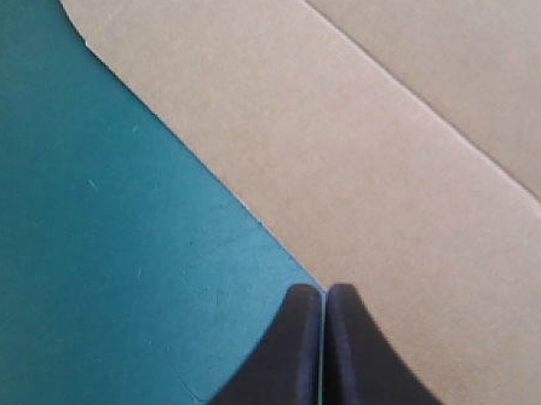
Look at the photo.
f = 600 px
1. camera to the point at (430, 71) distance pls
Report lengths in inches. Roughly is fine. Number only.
12
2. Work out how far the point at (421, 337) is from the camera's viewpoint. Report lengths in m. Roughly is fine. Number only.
0.28
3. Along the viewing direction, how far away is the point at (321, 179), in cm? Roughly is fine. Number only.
30
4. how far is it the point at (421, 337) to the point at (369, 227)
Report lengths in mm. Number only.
57
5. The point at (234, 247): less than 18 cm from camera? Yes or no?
no
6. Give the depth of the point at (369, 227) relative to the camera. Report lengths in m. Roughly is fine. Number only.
0.29
